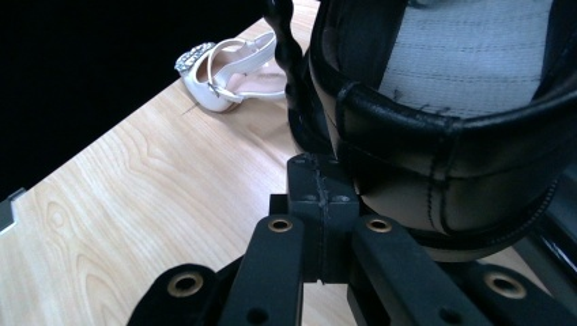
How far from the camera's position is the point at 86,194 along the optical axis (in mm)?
344

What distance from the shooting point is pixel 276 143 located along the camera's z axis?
328 mm

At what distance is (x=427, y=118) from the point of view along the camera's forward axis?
6.4 cm

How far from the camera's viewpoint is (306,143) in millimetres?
188

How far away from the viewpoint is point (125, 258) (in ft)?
0.939

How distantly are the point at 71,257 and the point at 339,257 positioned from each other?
0.328 m

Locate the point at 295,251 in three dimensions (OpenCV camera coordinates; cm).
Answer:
(0.2, 1.9, 6.3)

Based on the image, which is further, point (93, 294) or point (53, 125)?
point (53, 125)

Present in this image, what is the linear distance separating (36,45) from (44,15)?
6.5cm

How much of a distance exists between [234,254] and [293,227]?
210 millimetres

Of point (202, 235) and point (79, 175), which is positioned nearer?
point (202, 235)

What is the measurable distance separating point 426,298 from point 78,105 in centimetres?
87.6

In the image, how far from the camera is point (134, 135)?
1.264ft

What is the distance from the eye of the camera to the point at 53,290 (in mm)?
283

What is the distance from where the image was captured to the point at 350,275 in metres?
0.081

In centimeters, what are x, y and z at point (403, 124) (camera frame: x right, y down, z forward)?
(2.6, -0.9, 6.7)

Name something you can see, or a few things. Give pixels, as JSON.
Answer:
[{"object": "black shoe", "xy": [436, 136]}]

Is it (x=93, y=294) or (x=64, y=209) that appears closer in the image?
(x=93, y=294)
